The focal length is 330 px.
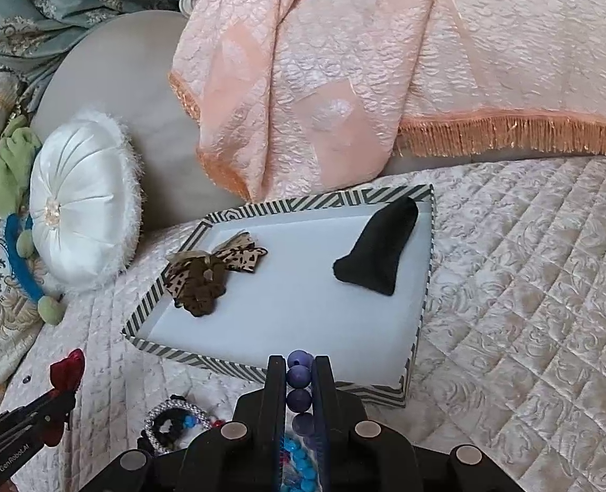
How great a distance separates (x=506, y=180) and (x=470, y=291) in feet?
0.600

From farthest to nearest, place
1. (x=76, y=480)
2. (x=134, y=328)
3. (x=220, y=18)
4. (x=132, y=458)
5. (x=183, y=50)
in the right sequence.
(x=183, y=50)
(x=220, y=18)
(x=134, y=328)
(x=76, y=480)
(x=132, y=458)

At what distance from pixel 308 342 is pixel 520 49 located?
0.413m

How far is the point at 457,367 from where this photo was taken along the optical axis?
205 millimetres

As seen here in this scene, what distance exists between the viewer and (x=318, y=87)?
0.396m

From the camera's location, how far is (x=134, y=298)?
0.474 meters

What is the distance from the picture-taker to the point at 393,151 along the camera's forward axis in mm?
411

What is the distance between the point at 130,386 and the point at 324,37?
49.9 cm

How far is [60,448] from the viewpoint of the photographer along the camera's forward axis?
269mm

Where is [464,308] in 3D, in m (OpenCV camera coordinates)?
(0.133, 0.048, 0.241)

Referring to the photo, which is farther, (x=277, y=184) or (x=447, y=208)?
(x=277, y=184)

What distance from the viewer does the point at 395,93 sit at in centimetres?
34.6

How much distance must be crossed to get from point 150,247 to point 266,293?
37.7 centimetres

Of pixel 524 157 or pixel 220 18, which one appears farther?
pixel 220 18

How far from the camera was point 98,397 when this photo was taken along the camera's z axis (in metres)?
0.325

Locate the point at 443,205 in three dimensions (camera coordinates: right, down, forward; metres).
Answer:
(0.160, -0.049, 0.348)

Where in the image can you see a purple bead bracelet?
[299, 377]

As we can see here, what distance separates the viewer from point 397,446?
61mm

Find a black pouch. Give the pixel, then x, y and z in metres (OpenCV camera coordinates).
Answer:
(380, 250), at (0.069, 0.003, 0.283)
